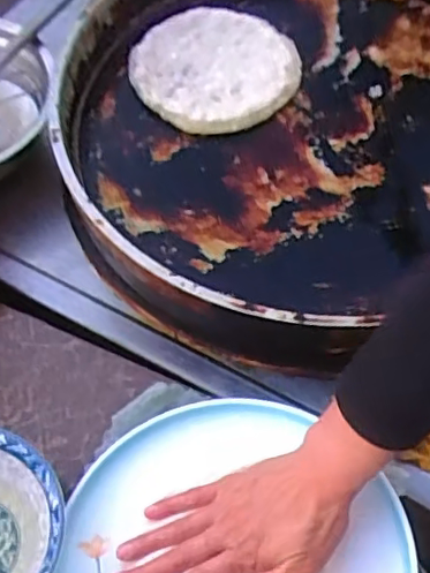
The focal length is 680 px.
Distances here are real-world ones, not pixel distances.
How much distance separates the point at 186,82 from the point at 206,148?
0.301 feet

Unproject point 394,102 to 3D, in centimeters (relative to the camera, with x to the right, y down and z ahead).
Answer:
(19.4, -19.4, 76.8)

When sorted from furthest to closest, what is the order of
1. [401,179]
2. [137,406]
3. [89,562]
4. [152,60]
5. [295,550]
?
1. [152,60]
2. [401,179]
3. [137,406]
4. [89,562]
5. [295,550]

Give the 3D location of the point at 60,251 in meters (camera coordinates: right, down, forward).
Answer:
(-0.158, -0.032, 0.719)

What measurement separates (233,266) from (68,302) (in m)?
0.164

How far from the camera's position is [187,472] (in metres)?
0.513

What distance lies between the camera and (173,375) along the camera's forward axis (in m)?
0.611

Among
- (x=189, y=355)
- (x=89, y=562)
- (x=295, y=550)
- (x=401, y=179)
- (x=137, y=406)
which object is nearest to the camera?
(x=295, y=550)

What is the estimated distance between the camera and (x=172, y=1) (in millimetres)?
883

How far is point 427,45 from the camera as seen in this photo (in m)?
0.820

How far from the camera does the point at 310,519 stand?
43.5cm

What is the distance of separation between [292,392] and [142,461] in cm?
16.5

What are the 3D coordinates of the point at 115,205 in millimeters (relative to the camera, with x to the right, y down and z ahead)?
(-97, -76, 692)

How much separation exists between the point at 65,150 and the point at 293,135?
9.31 inches

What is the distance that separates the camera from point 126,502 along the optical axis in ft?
1.657

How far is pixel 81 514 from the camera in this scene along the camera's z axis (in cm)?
50.4

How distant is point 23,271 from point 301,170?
0.978 feet

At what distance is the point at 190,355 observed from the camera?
2.095 feet

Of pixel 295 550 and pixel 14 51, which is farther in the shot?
pixel 14 51

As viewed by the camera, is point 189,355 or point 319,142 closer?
point 189,355

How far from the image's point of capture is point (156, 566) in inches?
18.27

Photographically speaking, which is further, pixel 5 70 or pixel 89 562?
pixel 5 70

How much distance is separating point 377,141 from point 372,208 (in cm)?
9.2
